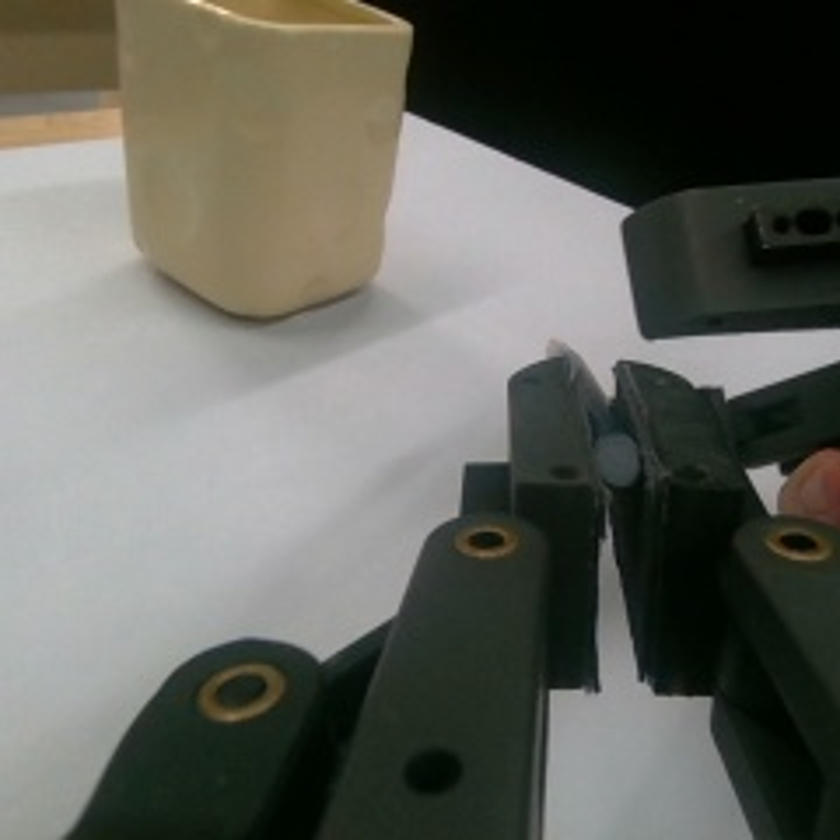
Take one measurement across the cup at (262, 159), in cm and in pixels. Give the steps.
Real size ≈ 9.9 cm
Edge pixels: (127, 159), (393, 159)
Size in the image = 393 - 127 = 266 px
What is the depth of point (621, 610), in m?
0.221
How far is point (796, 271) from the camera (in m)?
0.140
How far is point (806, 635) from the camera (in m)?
0.062
